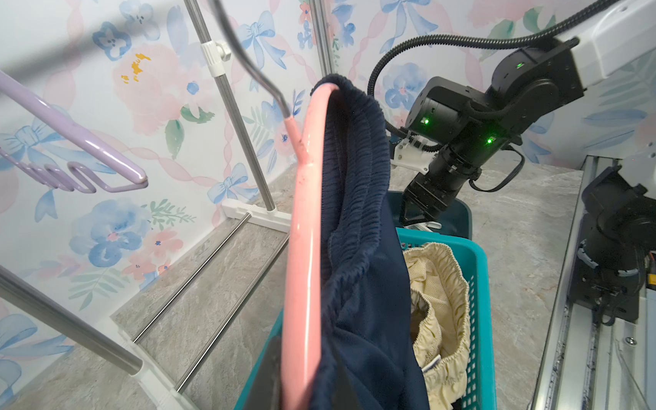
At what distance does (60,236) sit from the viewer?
48.0 cm

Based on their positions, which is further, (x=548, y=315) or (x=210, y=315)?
(x=210, y=315)

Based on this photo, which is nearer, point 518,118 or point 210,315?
point 518,118

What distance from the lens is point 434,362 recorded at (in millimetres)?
265

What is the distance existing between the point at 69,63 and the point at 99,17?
0.325 ft

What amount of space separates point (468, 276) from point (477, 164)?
15.4 centimetres

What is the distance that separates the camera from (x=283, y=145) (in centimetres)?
88.9

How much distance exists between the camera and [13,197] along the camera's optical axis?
41.6cm

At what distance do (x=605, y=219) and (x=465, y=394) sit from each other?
0.313 metres

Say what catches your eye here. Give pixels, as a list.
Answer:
- hanger (302, 246)

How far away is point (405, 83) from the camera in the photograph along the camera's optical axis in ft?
2.652

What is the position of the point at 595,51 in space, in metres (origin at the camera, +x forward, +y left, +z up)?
(0.265, -0.252, 0.137)

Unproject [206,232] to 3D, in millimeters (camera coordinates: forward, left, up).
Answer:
(723, 358, -75)

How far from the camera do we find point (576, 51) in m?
0.267

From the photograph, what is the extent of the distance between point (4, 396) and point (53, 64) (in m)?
0.610

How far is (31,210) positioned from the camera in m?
0.438

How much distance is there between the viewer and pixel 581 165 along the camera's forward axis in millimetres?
676
